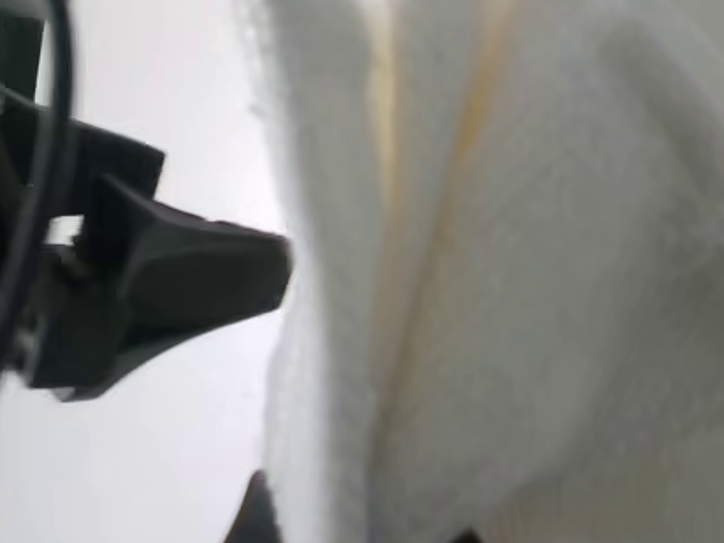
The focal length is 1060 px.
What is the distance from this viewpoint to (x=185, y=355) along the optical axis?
445 mm

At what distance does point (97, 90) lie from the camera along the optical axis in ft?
1.696

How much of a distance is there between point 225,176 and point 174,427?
4.35 inches

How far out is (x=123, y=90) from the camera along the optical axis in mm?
496

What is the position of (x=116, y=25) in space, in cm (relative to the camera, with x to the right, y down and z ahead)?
(-11.8, -11.9, 50.3)

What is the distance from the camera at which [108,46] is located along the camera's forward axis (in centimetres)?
51.0

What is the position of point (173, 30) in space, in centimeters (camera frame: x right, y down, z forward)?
(-8.3, -10.6, 46.1)

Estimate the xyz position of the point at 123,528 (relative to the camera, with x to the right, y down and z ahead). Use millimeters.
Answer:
(-108, 117, 484)

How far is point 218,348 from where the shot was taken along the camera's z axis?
1.398 ft

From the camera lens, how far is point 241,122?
1.367 feet

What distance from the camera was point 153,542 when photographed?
1.516 feet

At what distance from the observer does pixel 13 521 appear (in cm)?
58.1

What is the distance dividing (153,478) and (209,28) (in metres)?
0.196

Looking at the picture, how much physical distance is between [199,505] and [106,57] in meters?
0.223

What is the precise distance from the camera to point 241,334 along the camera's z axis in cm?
41.3

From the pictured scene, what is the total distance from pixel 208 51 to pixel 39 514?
26.9cm
